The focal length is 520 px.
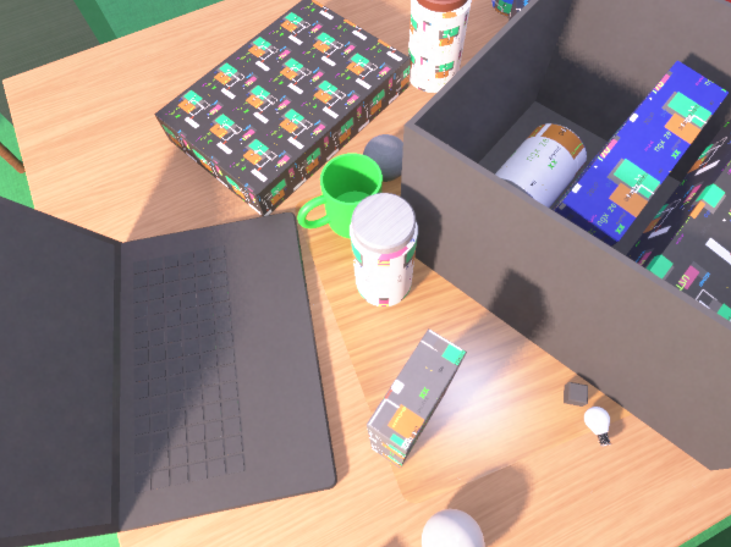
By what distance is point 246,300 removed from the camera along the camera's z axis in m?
0.603

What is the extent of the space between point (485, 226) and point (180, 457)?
38.4 centimetres

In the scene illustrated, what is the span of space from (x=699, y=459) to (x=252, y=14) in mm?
840

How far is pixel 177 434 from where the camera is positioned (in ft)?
1.778

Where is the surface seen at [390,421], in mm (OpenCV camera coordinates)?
(19, 110, 384)

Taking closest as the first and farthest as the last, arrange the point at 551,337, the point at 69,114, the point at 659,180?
1. the point at 659,180
2. the point at 551,337
3. the point at 69,114

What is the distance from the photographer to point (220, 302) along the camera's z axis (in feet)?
1.979

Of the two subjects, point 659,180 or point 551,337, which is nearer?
point 659,180

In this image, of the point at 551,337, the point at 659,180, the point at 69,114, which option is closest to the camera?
the point at 659,180

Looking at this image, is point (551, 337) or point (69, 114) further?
point (69, 114)

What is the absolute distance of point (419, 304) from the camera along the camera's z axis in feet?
1.986

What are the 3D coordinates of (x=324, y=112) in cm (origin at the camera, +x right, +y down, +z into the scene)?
(-5.2, -20.5, 66.0)

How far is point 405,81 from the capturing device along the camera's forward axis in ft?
2.376

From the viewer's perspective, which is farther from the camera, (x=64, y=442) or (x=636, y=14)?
(x=636, y=14)

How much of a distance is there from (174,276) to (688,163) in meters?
0.634

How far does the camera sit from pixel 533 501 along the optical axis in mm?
517

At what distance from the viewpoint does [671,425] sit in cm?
50.8

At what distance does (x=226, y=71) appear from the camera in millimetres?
696

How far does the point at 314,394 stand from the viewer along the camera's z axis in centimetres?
55.5

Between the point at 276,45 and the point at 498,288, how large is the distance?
1.485 ft

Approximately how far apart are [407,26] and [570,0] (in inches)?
11.24

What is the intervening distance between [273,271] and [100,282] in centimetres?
19.6

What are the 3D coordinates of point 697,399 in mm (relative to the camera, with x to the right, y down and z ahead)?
(283, 108, 445)
